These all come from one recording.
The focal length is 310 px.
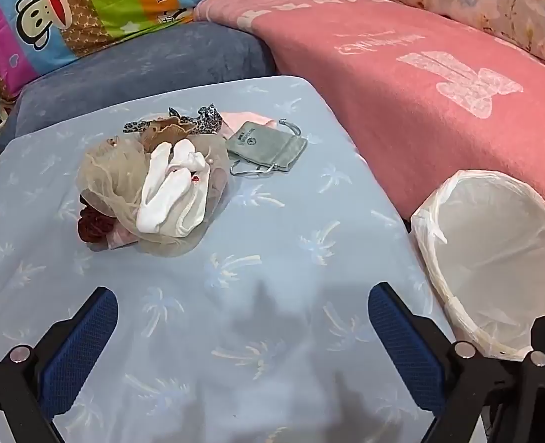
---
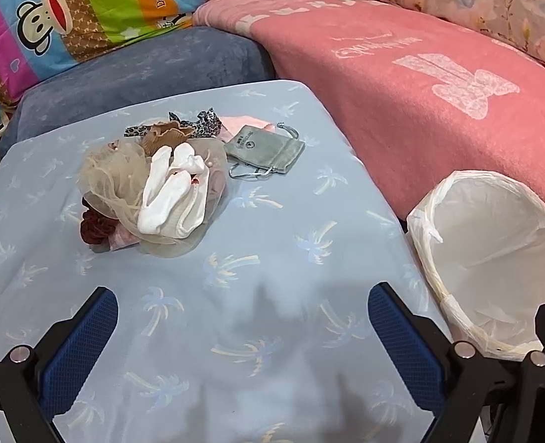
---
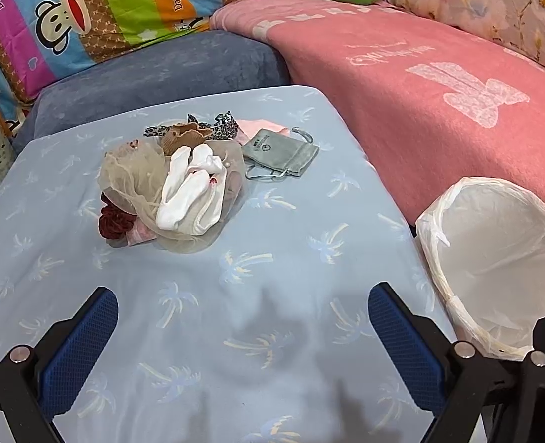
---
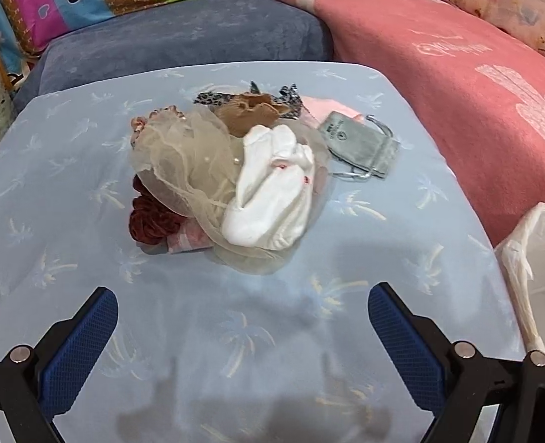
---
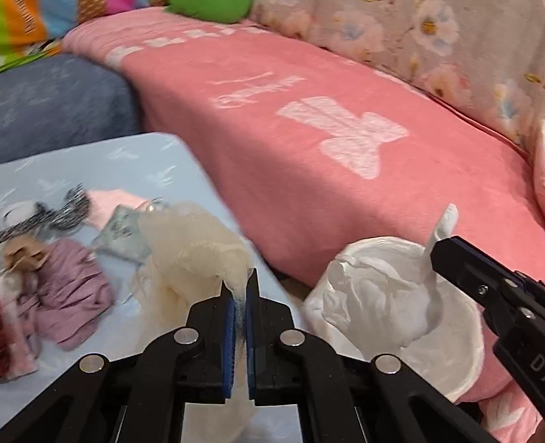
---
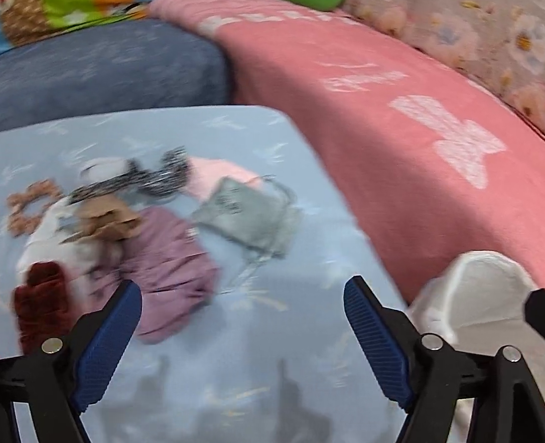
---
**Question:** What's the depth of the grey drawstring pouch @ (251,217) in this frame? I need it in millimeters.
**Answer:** ~308 mm

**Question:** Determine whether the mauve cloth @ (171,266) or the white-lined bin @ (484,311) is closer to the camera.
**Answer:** The mauve cloth

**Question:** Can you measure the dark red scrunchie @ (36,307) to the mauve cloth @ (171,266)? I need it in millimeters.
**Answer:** ~109 mm

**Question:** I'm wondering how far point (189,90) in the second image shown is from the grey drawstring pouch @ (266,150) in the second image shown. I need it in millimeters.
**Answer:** ~437 mm

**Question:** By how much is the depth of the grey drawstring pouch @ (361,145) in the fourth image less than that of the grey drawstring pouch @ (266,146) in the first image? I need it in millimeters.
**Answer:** 59 mm

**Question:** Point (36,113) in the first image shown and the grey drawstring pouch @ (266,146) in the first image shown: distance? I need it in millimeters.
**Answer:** ~596 mm

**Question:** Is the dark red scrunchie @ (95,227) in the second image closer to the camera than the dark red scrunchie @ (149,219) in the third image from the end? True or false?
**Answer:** False

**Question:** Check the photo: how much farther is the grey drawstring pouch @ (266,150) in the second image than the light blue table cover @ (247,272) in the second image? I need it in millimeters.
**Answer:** ~107 mm

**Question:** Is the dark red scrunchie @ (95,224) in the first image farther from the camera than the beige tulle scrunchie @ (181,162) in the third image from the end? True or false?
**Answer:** True

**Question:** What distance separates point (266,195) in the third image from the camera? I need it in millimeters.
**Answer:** ~368 mm

